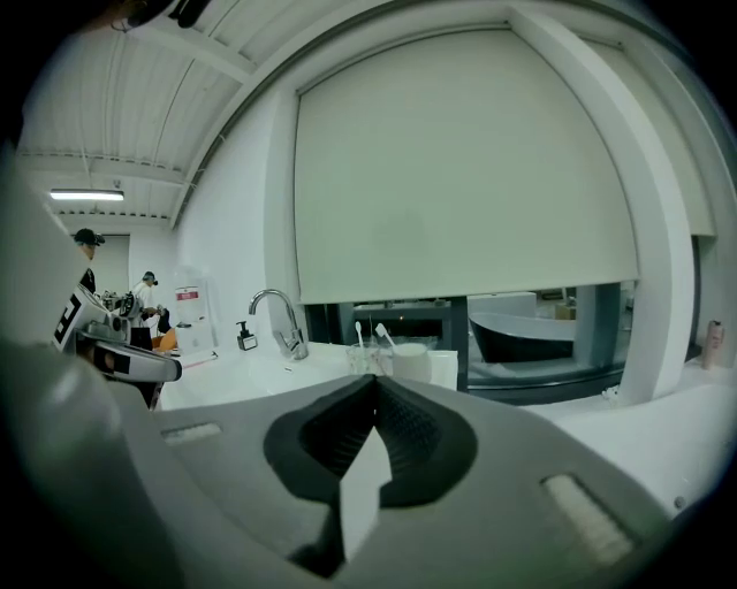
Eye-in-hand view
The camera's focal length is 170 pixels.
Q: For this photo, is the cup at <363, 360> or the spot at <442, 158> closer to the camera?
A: The cup at <363, 360>.
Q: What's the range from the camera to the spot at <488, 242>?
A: 51.8 centimeters.
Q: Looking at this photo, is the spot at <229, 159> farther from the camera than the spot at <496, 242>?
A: Yes.
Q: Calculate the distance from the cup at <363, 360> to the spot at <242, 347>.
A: 67.6 centimeters.
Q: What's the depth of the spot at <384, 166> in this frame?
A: 65.9 centimeters.
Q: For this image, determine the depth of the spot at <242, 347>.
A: 71.3 centimeters.
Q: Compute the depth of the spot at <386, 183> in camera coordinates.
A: 66.1 centimeters.
